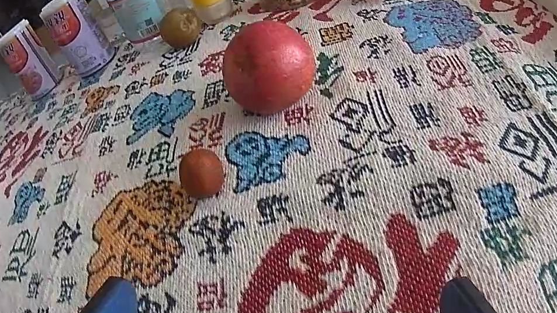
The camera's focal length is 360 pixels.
The width of the small brown round fruit at <200, 167> is 28 millimeters.
The red apple at <269, 65> is at a depth of 228 millimeters.
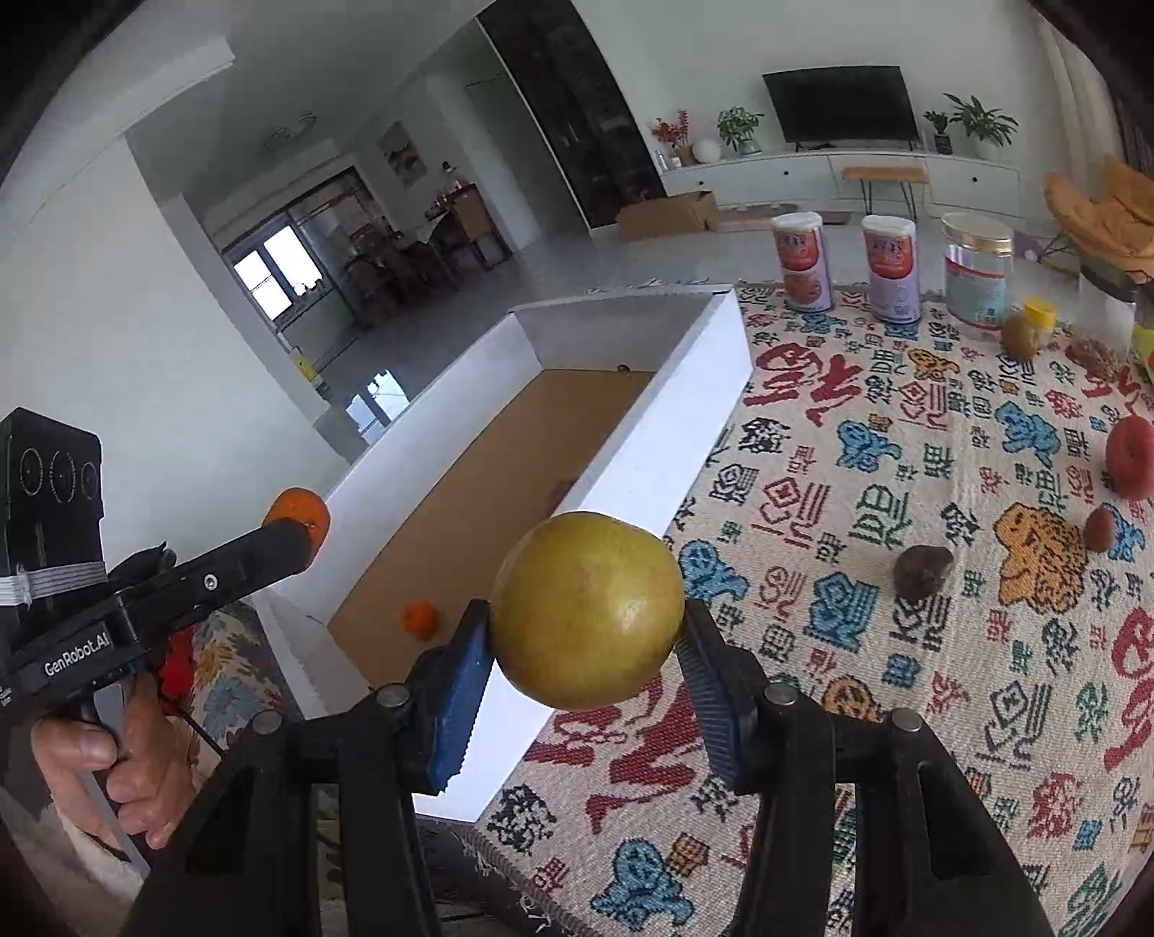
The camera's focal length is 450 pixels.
The width of the small fruit at <591, 593> is 49 millimeters.
The wrinkled fruit at <923, 567> is at a depth of 208 millimeters.
